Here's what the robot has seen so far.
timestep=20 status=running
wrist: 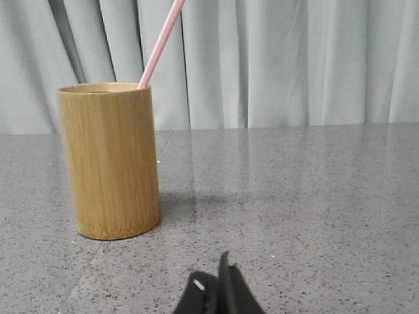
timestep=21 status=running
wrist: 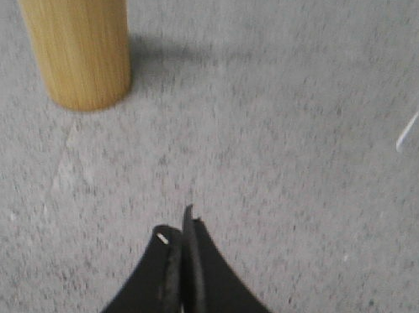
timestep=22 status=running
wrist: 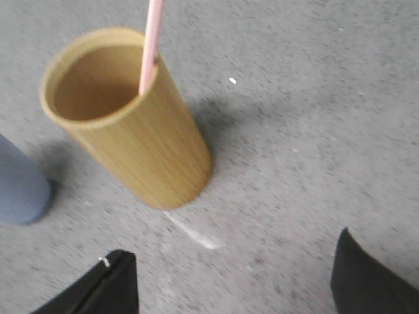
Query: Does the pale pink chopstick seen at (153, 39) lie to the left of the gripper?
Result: Yep.
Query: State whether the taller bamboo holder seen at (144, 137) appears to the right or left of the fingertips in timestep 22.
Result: Left.
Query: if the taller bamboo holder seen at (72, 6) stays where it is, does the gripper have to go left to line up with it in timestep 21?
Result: Yep.
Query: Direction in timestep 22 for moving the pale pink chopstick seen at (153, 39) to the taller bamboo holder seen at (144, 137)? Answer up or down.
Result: Down.
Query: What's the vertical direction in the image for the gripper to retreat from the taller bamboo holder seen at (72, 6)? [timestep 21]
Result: Down.
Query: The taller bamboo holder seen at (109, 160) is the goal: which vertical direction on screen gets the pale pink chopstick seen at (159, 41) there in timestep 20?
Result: Down.
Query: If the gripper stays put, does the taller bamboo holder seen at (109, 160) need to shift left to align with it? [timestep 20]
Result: Nope.
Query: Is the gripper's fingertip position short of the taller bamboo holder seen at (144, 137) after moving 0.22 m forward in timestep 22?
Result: Nope.
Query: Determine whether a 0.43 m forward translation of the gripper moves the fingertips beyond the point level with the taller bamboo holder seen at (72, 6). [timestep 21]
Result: Yep.
